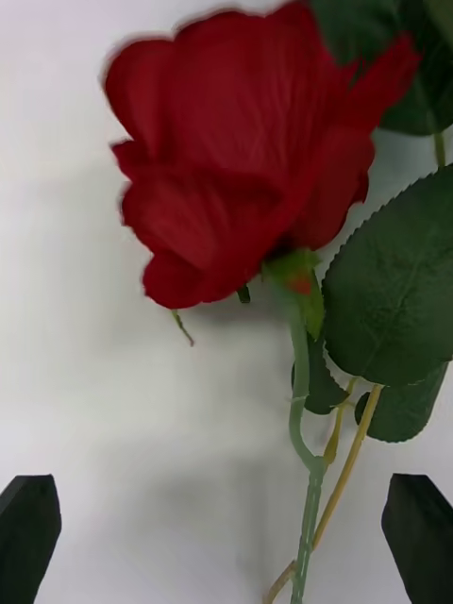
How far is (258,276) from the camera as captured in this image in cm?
15.1

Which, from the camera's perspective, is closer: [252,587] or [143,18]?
[143,18]

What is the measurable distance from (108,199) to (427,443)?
181 millimetres

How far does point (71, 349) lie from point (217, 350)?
0.193ft

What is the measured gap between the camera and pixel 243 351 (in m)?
0.156

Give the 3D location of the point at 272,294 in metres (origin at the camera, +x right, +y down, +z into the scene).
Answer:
(0.020, -0.003, 0.153)

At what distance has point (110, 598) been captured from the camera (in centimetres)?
17.3

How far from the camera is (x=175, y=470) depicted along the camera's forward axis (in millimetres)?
163

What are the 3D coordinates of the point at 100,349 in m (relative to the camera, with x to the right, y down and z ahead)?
(-0.050, 0.019, 0.149)

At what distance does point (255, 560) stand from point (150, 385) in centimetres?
10.4

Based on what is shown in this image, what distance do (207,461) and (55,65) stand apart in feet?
0.546

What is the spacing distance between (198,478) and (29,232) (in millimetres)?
125

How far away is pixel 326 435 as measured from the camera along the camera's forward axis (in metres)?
0.169

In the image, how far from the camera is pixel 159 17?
0.423 ft

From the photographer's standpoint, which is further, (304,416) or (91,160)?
(304,416)

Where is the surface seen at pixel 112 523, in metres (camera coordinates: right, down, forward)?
(-0.050, 0.100, 0.165)

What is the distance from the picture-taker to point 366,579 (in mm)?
188

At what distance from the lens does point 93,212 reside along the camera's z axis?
139 millimetres

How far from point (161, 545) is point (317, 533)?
0.075 metres

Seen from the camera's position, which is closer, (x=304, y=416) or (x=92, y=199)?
(x=92, y=199)

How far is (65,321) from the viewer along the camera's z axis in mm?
146
